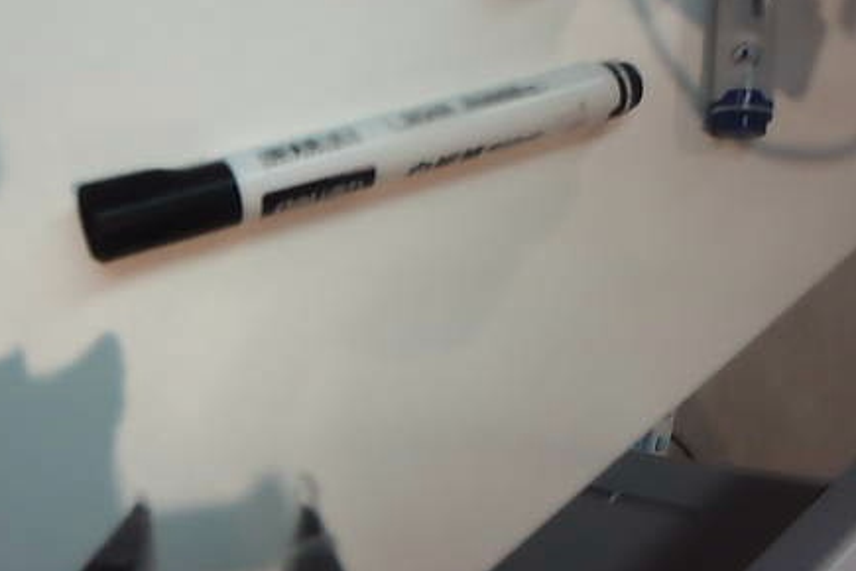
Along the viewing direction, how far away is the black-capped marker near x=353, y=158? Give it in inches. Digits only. 7.7
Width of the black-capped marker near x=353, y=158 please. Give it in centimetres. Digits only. 1.5
